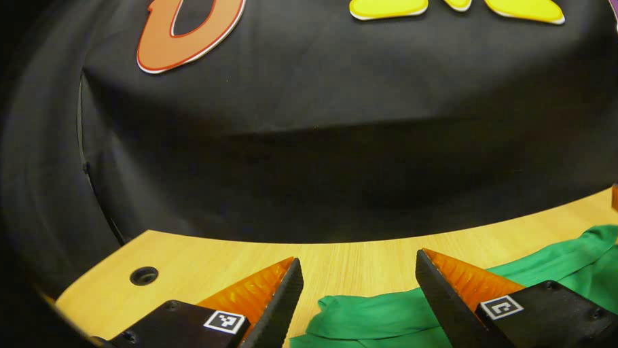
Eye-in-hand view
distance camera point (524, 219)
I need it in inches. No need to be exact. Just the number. 8
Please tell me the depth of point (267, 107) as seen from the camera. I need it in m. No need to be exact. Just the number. 0.29
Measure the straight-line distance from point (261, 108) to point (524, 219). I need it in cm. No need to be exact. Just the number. 45
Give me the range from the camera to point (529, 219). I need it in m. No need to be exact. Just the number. 0.19
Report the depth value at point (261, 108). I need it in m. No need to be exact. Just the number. 0.30
